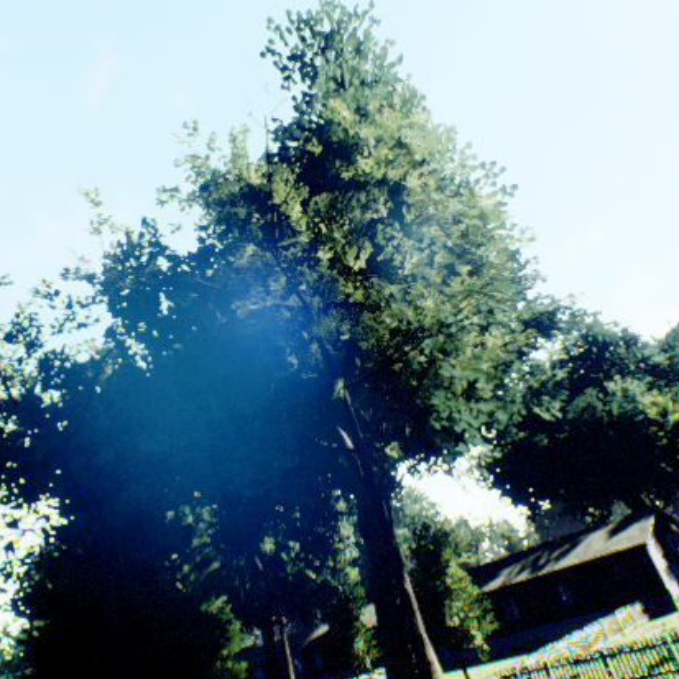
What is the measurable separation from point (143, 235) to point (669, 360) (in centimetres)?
6408

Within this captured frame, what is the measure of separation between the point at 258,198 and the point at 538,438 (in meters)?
42.0

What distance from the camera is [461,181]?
3694 centimetres

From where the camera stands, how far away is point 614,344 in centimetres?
6229

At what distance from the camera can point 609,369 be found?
61415 millimetres

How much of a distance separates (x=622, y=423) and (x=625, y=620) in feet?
71.6

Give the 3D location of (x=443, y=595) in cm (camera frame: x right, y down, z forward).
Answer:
(509, 1221, 2715)

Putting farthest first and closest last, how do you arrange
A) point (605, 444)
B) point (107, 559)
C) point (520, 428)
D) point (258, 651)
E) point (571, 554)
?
point (258, 651) → point (520, 428) → point (605, 444) → point (571, 554) → point (107, 559)

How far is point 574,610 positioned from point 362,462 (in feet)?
114

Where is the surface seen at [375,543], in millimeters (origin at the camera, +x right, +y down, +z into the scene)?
(2228, 11871, 33025)

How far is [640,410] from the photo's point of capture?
54.2 m

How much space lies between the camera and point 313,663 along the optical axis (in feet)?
217

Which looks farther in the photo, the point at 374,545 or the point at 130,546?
the point at 374,545

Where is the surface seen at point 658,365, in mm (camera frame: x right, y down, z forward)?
(36970, 2732, 60724)

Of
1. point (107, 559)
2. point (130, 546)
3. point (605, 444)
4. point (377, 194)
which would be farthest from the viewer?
point (605, 444)

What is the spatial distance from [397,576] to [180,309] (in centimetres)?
1273

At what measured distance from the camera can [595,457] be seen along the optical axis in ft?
184

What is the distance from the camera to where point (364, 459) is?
60.0ft

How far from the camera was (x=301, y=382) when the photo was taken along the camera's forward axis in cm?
2381

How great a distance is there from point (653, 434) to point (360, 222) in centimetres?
5101

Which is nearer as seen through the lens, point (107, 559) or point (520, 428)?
point (107, 559)

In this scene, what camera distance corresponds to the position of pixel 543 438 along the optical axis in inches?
2235
